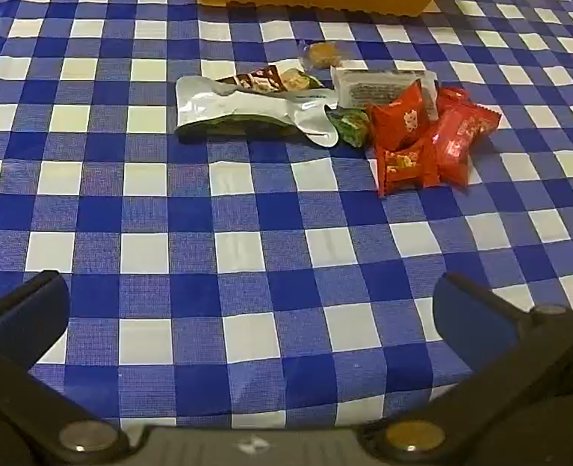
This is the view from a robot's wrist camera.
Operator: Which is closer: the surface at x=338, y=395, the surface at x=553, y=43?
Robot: the surface at x=338, y=395
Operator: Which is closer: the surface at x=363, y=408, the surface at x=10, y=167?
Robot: the surface at x=363, y=408
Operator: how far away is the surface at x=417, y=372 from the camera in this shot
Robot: 11.7 inches
